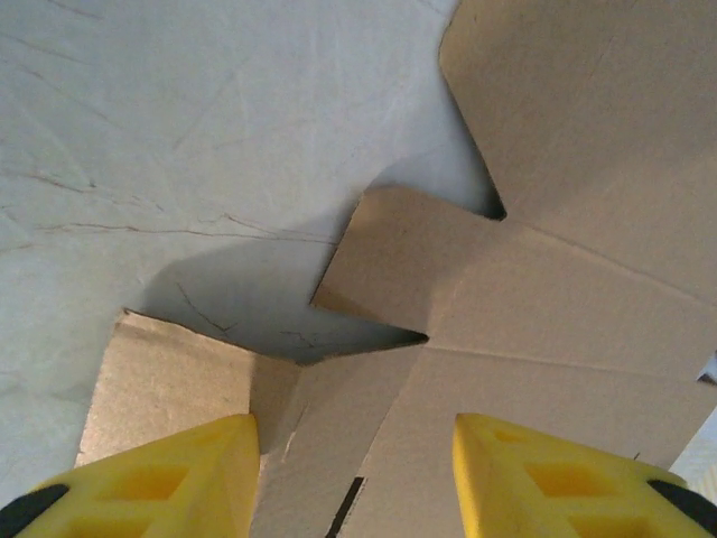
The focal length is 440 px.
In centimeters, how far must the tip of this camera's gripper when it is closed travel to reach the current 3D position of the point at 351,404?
2.0

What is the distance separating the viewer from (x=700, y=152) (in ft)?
0.463

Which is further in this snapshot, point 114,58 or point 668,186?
point 668,186

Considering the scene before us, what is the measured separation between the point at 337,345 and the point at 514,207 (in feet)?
0.192

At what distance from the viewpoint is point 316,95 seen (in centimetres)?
8.4

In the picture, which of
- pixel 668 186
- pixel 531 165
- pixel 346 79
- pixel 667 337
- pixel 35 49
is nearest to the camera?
pixel 35 49

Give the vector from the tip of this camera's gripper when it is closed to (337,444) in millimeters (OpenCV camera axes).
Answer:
(-5, 11, 24)

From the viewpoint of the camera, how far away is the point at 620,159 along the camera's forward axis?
124 mm

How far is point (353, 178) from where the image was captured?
0.318 ft

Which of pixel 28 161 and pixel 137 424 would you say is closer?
pixel 28 161

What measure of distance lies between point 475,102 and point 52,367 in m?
0.104

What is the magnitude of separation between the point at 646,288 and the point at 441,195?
0.102 metres

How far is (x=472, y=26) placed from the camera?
0.091 m

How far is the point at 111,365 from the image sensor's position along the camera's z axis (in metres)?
0.089

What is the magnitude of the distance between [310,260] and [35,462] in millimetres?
72

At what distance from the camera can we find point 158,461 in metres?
0.071

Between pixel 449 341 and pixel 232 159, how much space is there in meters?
0.075

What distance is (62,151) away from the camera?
0.069 m

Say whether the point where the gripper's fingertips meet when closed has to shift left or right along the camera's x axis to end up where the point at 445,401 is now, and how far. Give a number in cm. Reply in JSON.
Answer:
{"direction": "right", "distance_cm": 2.7}

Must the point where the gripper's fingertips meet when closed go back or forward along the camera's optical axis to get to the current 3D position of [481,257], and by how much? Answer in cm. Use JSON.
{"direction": "forward", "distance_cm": 2.1}

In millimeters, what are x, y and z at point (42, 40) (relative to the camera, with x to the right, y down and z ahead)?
(-44, -33, 62)

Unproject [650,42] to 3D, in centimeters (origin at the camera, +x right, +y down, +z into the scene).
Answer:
(7.7, -5.9, 11.3)

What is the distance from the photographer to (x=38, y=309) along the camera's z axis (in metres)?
0.078

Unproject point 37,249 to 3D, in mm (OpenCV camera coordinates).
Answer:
(-53, -4, 74)

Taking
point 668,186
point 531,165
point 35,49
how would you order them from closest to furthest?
point 35,49 < point 531,165 < point 668,186

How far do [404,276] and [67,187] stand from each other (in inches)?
2.81

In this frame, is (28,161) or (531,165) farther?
(531,165)
